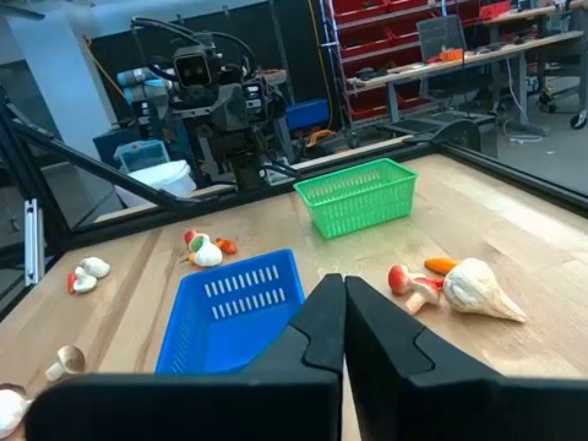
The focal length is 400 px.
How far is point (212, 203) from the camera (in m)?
0.734
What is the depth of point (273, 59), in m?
3.770
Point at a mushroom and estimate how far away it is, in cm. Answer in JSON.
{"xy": [69, 365], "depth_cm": 37.5}
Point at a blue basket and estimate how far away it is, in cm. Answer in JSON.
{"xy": [240, 299], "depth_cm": 40.3}
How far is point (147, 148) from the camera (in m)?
2.549
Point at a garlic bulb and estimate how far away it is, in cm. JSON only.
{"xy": [474, 293], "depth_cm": 32.1}
